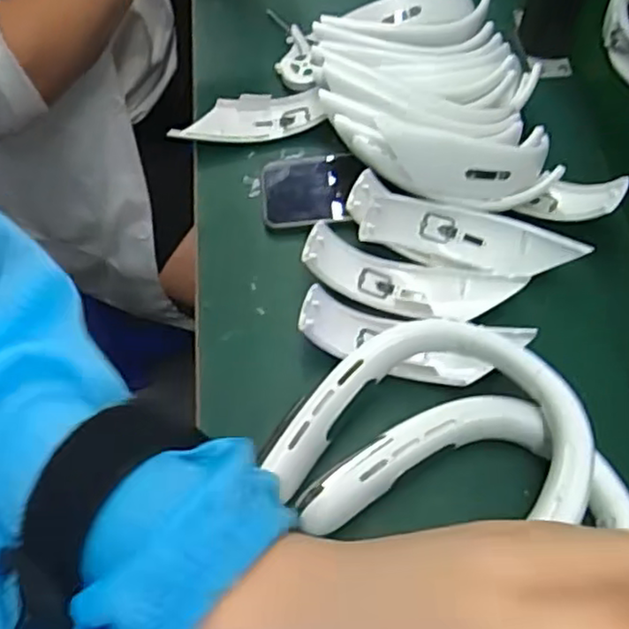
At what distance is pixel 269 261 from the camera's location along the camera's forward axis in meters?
0.619

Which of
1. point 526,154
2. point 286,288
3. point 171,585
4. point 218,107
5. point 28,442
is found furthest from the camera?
point 218,107

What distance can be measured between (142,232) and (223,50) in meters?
0.237

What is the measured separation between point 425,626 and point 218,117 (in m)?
0.614

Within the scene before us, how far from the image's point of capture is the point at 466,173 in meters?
0.543

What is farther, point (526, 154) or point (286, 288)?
point (286, 288)

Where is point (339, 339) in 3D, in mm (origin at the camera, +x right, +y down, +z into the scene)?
(20, 20, 532)

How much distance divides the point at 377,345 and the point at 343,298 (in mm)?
85

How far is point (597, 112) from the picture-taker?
2.301ft

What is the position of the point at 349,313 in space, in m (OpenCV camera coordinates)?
(0.029, -0.001, 0.553)

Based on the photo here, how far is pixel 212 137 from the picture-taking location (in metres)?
0.653

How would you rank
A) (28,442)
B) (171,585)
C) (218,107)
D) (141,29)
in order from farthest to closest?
(141,29) > (218,107) > (28,442) > (171,585)

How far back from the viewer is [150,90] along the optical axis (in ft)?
2.897

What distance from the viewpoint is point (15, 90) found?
24.22 inches

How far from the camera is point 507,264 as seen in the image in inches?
22.39

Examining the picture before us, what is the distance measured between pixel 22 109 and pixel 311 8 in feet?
1.051

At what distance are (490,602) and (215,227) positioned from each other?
539mm

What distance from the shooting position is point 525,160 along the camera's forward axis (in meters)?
0.549

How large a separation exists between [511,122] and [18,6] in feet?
1.483

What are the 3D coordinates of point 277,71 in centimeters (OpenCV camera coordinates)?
(-3.8, -25.2, 69.7)

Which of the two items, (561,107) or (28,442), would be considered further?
(561,107)

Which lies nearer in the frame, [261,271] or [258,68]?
[261,271]

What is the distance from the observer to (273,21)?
29.17 inches
